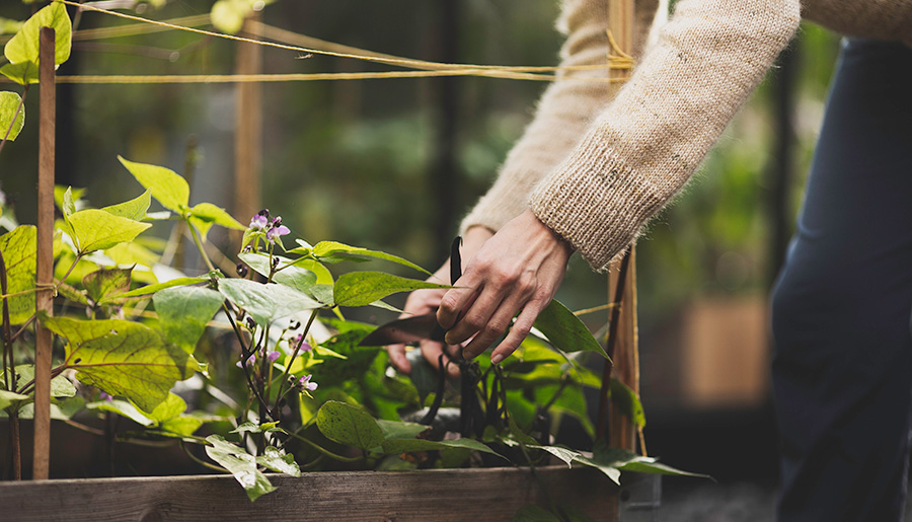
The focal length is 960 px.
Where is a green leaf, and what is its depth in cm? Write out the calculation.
Pixel: (122, 359)
Opposite edges: (41, 320), (182, 379)
Size in pixels = sqrt((182 - 41)**2 + (379 - 320)**2) = 153 px
True size ~ 14.9 cm
Depth = focal length * true size / size in pixels = 960 * 14.9 / 153 = 93.5 cm
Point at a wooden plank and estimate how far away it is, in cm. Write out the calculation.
Pixel: (45, 249)
Opposite edges: (42, 477), (48, 27)
Size in pixels = sqrt((48 - 42)**2 + (477 - 27)**2) = 450 px
True size ~ 43.0 cm
Depth = focal length * true size / size in pixels = 960 * 43.0 / 450 = 91.7 cm
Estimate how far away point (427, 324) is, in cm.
116.2
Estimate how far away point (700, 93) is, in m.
1.06
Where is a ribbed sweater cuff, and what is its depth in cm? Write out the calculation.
Pixel: (596, 206)
Opposite edges: (530, 201), (657, 211)
Size in pixels = sqrt((657 - 530)**2 + (211 - 201)**2) = 127 px
True size ~ 14.0 cm
Depth = focal length * true size / size in pixels = 960 * 14.0 / 127 = 105.8 cm
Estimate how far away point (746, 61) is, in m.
1.08
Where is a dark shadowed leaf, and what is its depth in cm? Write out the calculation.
Pixel: (566, 329)
Opposite edges: (541, 311), (607, 358)
Size in pixels = sqrt((607 - 541)**2 + (358 - 311)**2) = 81 px
True size ~ 9.1 cm
Depth = focal length * true size / size in pixels = 960 * 9.1 / 81 = 107.9 cm
